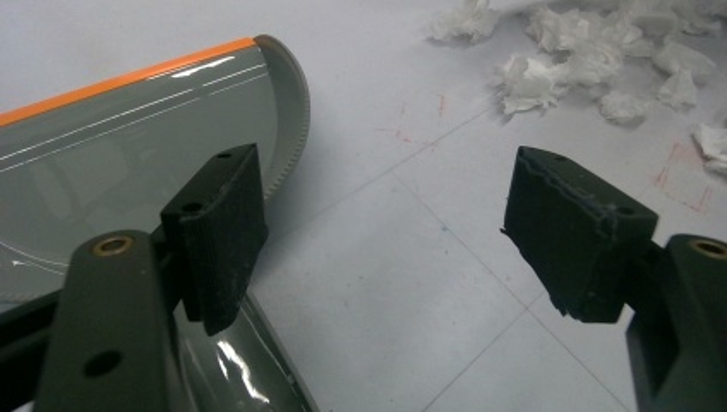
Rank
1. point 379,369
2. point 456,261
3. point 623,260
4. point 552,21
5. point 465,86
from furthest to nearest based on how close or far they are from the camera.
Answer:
point 552,21 → point 465,86 → point 456,261 → point 379,369 → point 623,260

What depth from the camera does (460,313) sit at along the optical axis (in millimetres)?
160

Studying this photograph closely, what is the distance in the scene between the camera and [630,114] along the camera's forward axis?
0.226 m

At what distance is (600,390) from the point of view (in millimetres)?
147

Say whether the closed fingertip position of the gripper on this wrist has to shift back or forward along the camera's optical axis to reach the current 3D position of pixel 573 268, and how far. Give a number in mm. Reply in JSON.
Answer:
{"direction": "back", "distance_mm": 23}

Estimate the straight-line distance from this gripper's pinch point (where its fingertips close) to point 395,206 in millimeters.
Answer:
80

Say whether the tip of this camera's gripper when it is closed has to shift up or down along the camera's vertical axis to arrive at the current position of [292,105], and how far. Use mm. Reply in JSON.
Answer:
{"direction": "up", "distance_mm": 50}

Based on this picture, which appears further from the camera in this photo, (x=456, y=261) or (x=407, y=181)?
(x=407, y=181)

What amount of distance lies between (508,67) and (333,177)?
127 mm

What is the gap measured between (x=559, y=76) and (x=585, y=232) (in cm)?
19.3

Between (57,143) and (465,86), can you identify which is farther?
(465,86)

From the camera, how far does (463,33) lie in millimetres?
260

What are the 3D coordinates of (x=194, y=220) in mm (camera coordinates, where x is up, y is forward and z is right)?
(-3, 74, -34)

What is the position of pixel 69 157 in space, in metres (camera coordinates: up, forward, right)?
(0.025, 0.188, -0.150)

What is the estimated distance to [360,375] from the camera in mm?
145

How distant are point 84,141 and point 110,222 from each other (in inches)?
2.16

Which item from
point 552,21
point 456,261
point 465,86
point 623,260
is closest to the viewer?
point 623,260

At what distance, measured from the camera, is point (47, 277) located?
0.503 ft

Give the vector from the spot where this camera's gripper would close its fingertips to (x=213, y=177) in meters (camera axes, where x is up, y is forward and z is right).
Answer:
(0.002, -0.020, -0.040)

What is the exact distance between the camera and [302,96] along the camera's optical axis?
185mm

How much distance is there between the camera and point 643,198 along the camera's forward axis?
0.645 ft

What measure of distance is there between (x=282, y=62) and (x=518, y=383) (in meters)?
0.200

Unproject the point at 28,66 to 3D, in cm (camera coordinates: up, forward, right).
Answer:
(8.3, 22.0, -20.0)

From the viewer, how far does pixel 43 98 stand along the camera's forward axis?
207mm

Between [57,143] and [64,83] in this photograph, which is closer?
[57,143]

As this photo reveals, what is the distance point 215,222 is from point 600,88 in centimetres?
26.2

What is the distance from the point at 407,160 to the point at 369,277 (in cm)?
7.0
